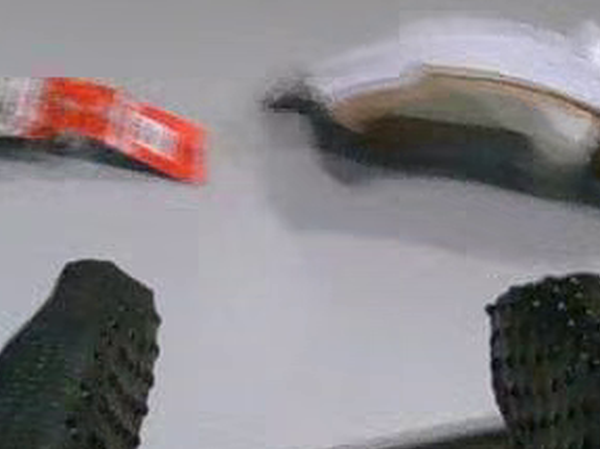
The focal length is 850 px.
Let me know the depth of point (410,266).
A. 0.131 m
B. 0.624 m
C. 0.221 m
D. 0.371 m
D.
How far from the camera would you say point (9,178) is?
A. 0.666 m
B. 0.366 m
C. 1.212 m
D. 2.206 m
B.
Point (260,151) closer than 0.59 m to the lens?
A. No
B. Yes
B.
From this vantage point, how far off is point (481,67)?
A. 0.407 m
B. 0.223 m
A.
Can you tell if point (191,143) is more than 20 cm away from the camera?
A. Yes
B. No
A.
